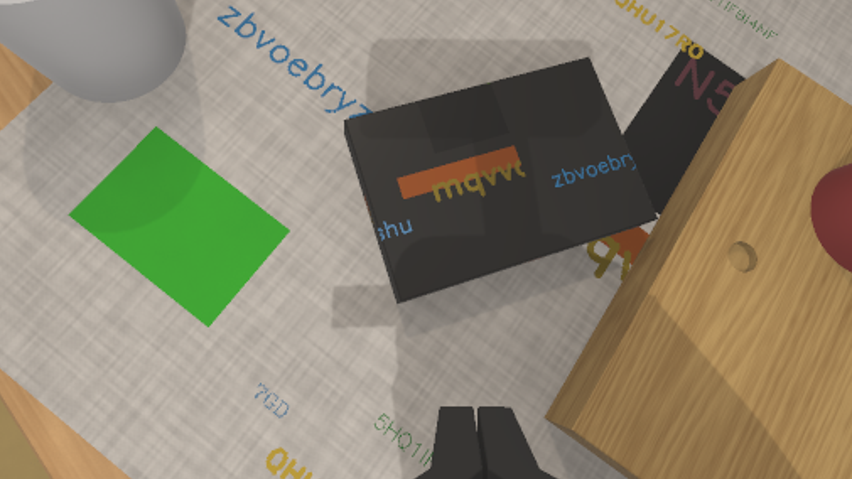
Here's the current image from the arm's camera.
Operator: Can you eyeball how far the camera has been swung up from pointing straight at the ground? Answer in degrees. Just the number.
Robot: 13
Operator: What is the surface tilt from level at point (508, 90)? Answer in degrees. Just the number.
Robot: 0
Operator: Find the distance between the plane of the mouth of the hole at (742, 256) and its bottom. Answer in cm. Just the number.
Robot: 0.5
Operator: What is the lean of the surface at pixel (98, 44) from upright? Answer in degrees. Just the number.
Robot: 2
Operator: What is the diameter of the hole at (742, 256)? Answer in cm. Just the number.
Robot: 1.4
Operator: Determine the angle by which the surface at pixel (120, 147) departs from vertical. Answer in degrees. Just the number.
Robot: 90
